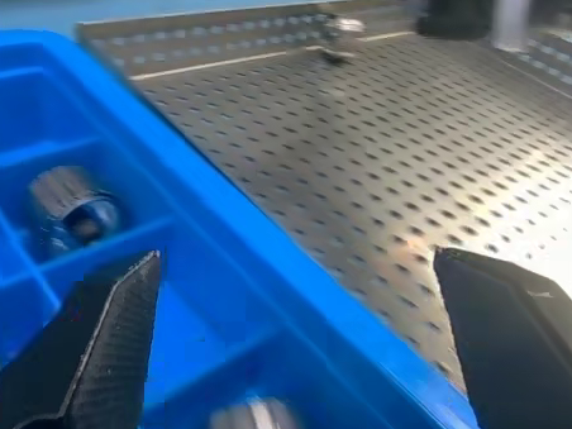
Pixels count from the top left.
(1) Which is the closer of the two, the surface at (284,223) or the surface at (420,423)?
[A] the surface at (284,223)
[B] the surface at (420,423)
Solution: B
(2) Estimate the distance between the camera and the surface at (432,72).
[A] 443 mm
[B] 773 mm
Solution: A
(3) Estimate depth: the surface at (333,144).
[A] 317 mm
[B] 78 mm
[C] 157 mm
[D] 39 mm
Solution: A
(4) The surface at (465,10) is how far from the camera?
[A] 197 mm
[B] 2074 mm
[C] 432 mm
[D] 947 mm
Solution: A
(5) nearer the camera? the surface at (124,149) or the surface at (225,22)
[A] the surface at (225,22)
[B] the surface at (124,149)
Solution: B
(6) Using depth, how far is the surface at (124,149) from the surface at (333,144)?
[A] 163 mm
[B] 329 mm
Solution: A
